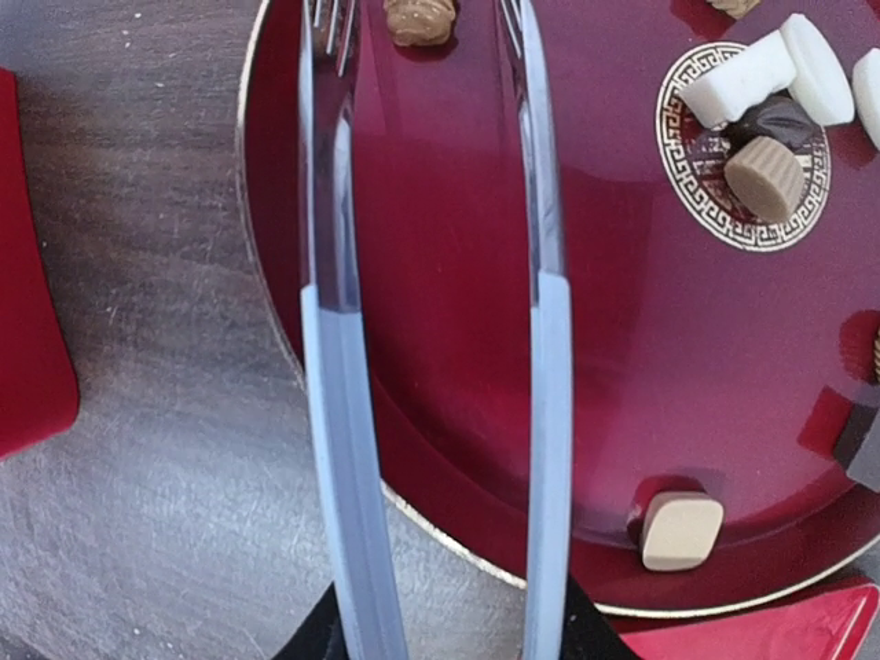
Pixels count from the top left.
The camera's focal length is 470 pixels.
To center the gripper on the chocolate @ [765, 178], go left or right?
Right
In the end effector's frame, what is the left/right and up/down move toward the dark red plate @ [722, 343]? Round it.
8 cm right, 3 cm up
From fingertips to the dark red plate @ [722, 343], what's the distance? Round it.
11 cm
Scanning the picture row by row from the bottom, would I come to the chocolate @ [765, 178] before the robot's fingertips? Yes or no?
No
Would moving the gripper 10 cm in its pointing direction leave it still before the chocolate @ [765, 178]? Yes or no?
No
